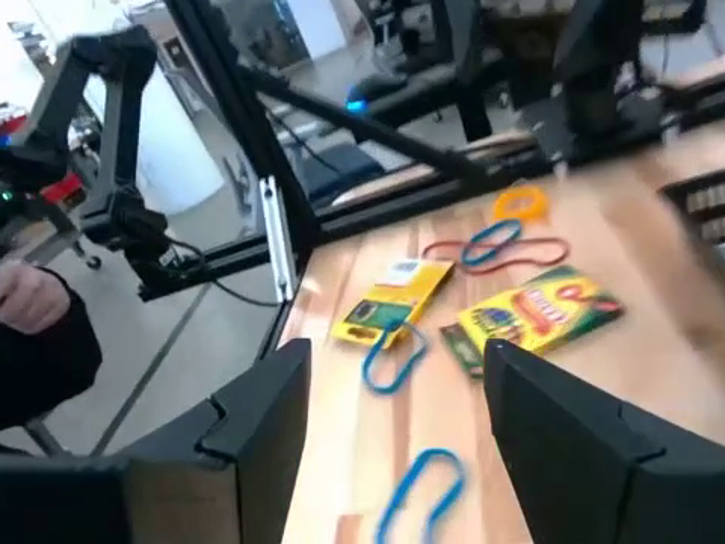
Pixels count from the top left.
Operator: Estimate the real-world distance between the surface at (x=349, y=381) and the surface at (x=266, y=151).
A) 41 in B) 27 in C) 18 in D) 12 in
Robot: D) 12 in
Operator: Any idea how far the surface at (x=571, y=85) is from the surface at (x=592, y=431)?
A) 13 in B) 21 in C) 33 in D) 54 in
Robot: B) 21 in
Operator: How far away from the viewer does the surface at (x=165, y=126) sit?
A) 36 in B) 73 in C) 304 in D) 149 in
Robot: D) 149 in
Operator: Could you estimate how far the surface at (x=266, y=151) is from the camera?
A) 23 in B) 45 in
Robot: A) 23 in
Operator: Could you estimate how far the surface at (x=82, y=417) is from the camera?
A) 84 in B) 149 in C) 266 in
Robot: A) 84 in
